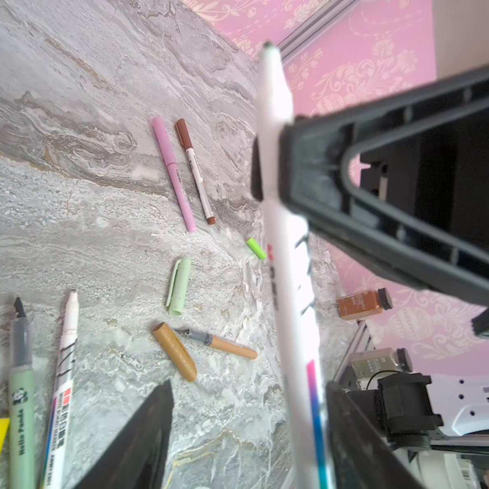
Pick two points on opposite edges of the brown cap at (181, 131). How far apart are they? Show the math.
True size ≈ 3.9 cm
Edges: (178, 120), (187, 148)
Apparent size = √((187 − 178)² + (148 − 120)²) = 29 px
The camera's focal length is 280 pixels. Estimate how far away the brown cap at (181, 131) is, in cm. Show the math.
Depth = focal length × true size / apparent size = 280 × 3.9 / 29 = 37.7 cm
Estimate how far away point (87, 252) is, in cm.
22.6
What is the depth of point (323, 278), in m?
0.613
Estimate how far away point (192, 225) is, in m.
0.327
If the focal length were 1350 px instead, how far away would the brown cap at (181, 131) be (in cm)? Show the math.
Depth = focal length × true size / apparent size = 1350 × 3.9 / 29 = 181.6 cm
